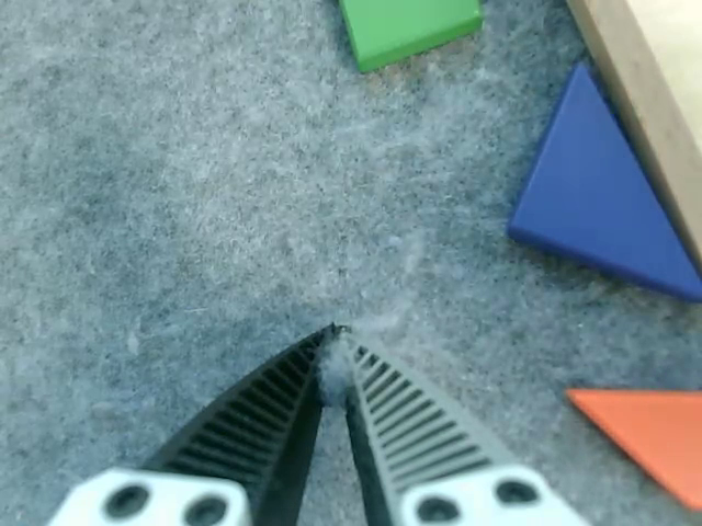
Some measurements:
Looking at this photo, would you say the point at (82, 379) is nearer to the camera than the point at (531, 316)? Return a boolean.
false

Looking at this photo, would you say the large dark-blue triangle near (598, 208) is nearer to the camera than the point at (384, 88)? Return a boolean.
true

does the point at (346, 189) sit further than 340 millimeters away from the lens
Return a boolean.
false

Let me check the distance from the point at (172, 212) to the large dark-blue triangle near (598, 208). Answer in mm.
115 millimeters

